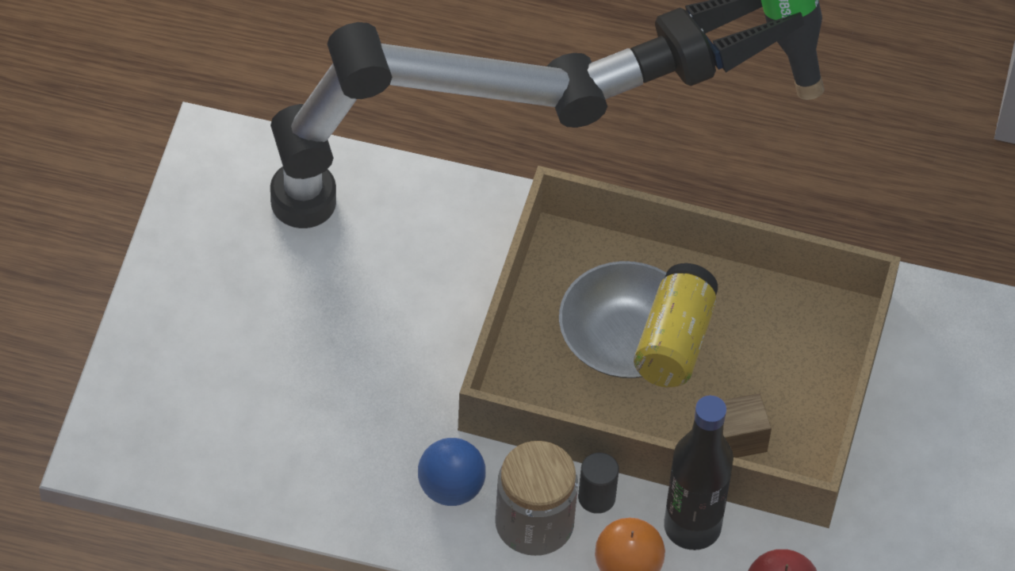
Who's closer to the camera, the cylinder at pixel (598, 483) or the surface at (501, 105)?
the cylinder at pixel (598, 483)
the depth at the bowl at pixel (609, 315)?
3.77 m
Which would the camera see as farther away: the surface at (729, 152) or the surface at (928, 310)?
the surface at (729, 152)
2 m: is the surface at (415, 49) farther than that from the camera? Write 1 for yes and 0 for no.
1
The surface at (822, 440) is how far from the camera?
3.70 m
